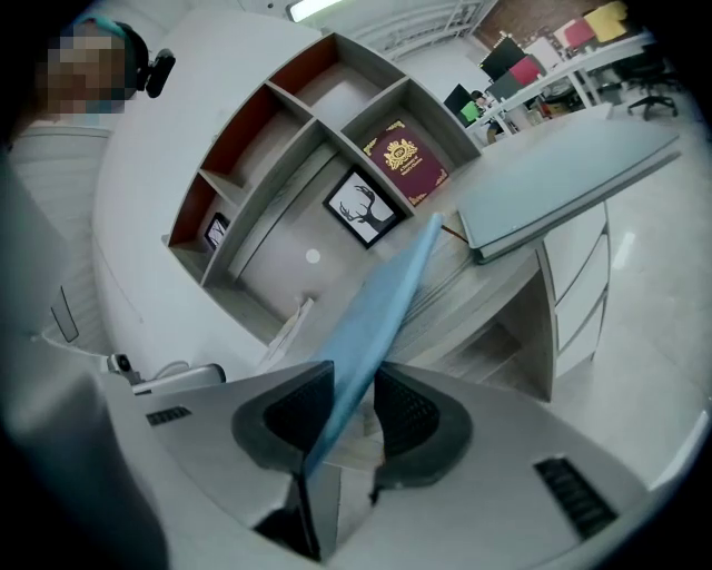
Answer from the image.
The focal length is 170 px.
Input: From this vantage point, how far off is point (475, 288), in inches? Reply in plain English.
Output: The depth of point (475, 288) is 3.9 inches.
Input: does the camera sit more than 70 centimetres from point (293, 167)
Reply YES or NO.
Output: NO.
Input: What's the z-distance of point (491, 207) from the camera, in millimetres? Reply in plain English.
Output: In camera coordinates, point (491, 207) has a depth of 121 millimetres.
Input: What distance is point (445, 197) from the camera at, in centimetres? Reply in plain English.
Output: The depth of point (445, 197) is 29.4 centimetres.
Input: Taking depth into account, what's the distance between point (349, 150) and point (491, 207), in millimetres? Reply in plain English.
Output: Measured in 3D, the distance from point (349, 150) to point (491, 207) is 370 millimetres.
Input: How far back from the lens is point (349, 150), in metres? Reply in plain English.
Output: In this image, the depth of point (349, 150) is roughly 0.351 metres.
